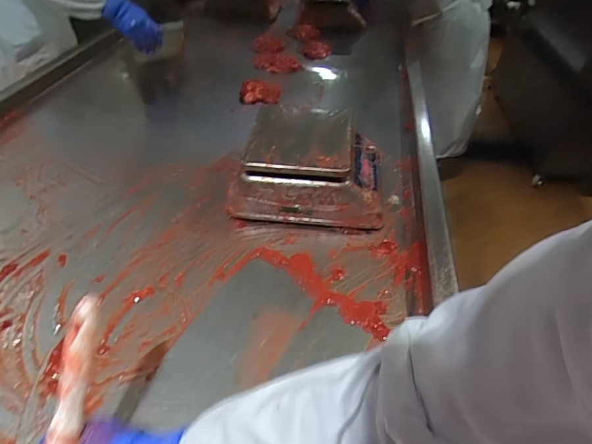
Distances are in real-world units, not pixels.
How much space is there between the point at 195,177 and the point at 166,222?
0.150 m

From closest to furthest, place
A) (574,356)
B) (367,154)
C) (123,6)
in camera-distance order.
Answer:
(574,356) → (367,154) → (123,6)

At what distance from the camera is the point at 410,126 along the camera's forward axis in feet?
3.330

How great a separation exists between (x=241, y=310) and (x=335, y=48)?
3.881 feet

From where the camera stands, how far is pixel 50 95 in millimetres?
1036

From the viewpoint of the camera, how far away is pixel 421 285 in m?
0.642

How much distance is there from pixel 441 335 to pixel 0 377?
544mm

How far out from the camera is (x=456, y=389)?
0.257 metres

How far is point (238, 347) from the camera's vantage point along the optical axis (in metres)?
0.562

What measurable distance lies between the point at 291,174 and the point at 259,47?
0.793 meters

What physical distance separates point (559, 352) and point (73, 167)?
35.00 inches

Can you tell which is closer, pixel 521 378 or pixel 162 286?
pixel 521 378

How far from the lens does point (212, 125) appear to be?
110.2 centimetres

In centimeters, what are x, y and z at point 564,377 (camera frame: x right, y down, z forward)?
(14.7, 8.6, 22.2)

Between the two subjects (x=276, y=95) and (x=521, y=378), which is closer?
(x=521, y=378)

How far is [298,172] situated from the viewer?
0.679 meters

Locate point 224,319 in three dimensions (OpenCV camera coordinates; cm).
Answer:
(-10.5, 14.3, 59.4)

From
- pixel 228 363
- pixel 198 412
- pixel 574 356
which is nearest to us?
pixel 574 356

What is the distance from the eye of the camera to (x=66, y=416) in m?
0.387

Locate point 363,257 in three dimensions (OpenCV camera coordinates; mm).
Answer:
(116, 60, 693)

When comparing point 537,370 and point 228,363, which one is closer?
point 537,370

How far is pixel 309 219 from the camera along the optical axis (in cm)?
73.8

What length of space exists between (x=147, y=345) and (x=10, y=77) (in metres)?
0.980
